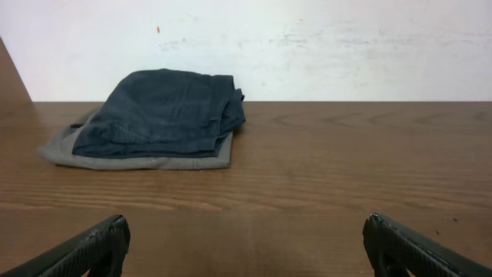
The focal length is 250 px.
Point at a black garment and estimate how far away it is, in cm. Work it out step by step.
Position in the image: (170, 114)
Opposite edges: (96, 114), (242, 112)
Apparent size = sqrt((242 - 96)**2 + (114 - 112)**2) = 146 px
Real size ~ 24.6 cm
Depth = focal length * real size / apparent size = 250 * 24.6 / 146 = 42.1 cm
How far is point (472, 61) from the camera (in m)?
0.56
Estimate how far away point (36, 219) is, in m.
0.31
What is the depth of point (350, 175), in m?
0.38
